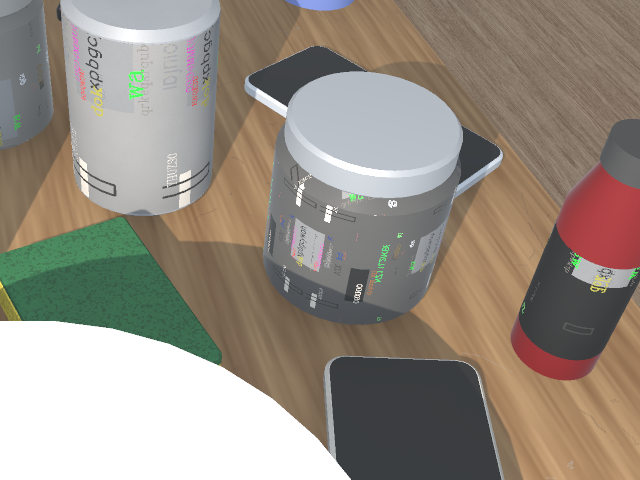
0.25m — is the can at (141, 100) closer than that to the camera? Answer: no
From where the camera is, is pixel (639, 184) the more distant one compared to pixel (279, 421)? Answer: yes
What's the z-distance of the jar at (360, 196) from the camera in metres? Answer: ~0.370m
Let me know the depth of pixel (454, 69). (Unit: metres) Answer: ~2.300m
